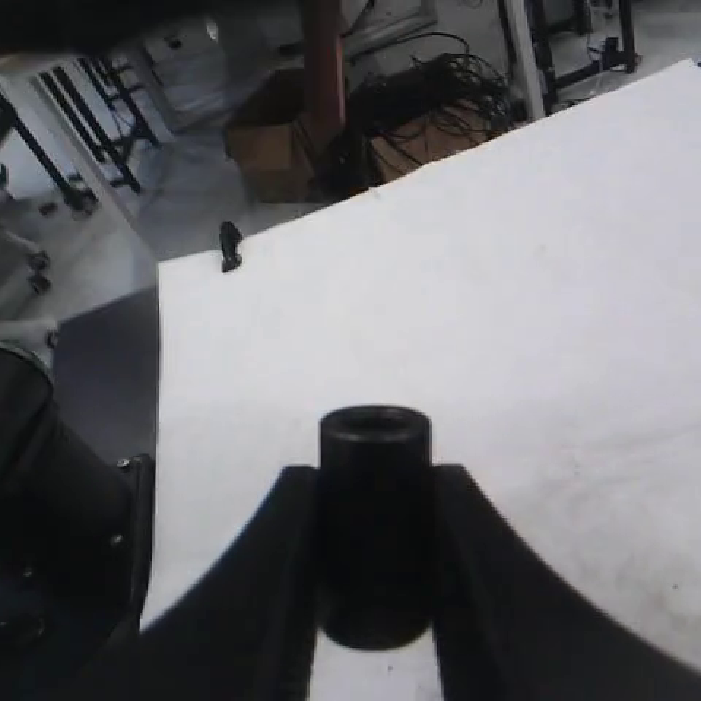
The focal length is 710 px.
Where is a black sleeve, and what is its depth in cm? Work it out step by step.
Position in the image: (374, 511)
Edge pixels: (376, 405), (376, 650)
Size in the image = 650 − 405 = 245 px
Actual size ≈ 3.5 cm
Depth = focal length × actual size / size in the image = 710 × 3.5 / 245 = 10.1 cm
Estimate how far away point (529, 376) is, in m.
0.509
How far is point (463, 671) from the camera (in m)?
0.089
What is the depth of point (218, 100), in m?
3.059
